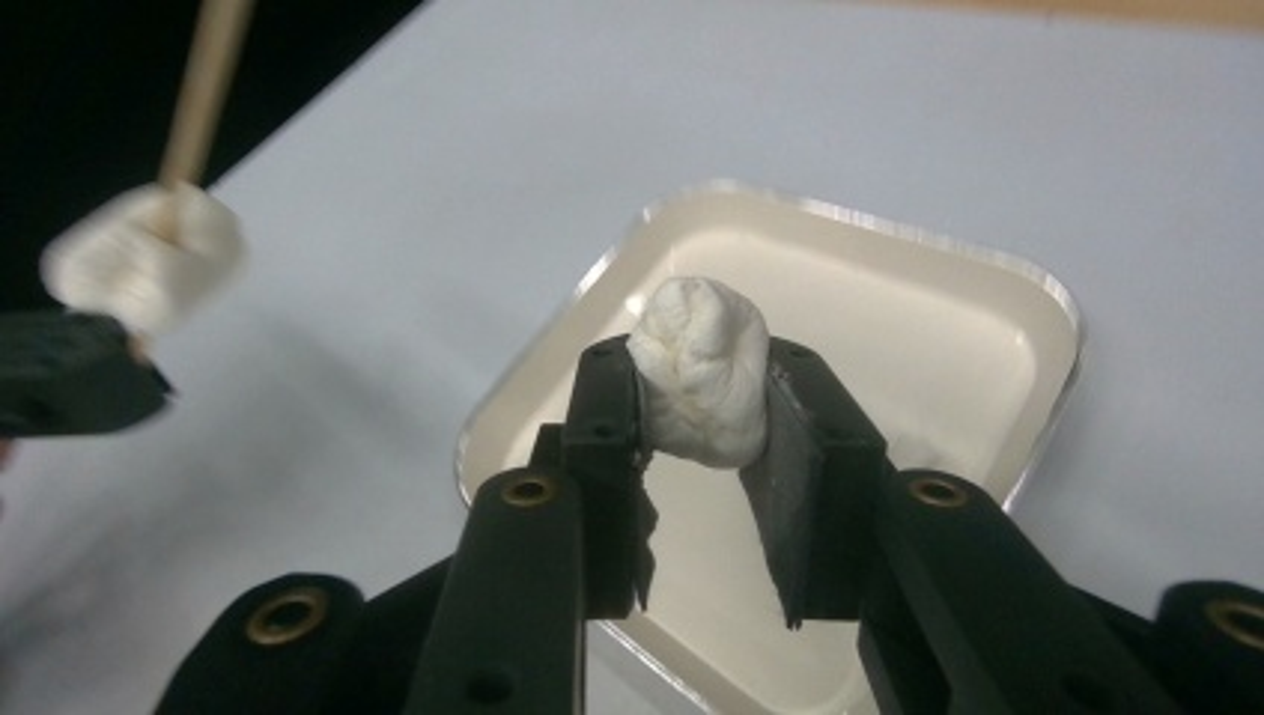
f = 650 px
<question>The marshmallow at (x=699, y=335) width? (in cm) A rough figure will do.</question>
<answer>2</answer>
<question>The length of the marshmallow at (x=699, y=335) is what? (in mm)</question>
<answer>30</answer>
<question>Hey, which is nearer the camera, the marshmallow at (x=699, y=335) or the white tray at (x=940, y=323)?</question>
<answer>marshmallow</answer>
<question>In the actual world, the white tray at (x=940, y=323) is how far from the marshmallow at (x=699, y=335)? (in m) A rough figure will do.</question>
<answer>0.14</answer>
